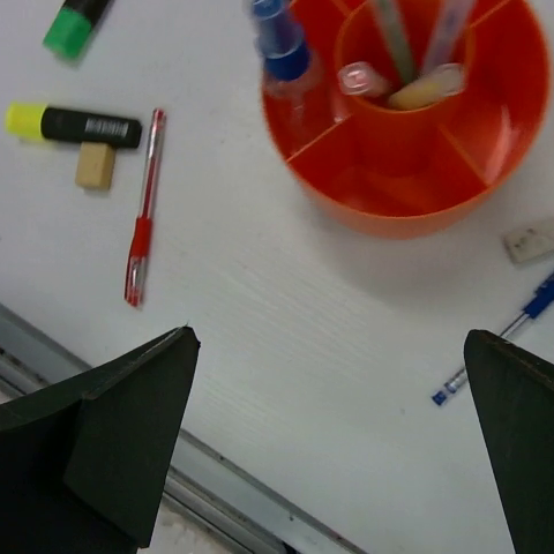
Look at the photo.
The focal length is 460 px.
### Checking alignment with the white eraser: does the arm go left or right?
Should be right.

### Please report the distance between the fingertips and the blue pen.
Looks like 196 mm.

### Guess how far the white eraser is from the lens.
295 mm or so.

